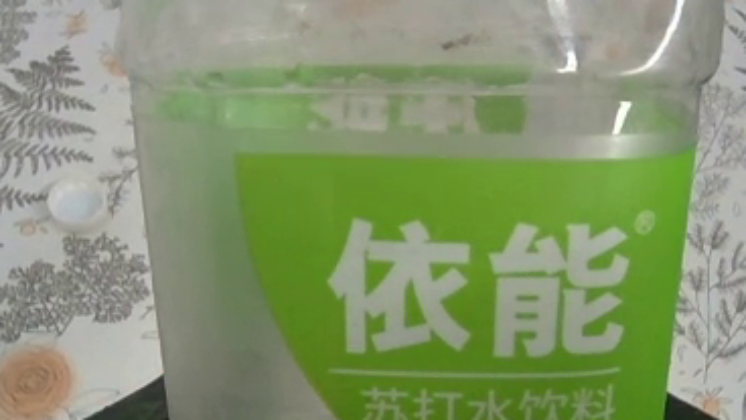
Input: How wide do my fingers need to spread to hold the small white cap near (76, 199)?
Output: Best guess: 0.032 m.
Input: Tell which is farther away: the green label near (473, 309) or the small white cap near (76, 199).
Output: The small white cap.
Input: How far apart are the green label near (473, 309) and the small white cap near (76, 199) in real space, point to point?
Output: ~0.434 m
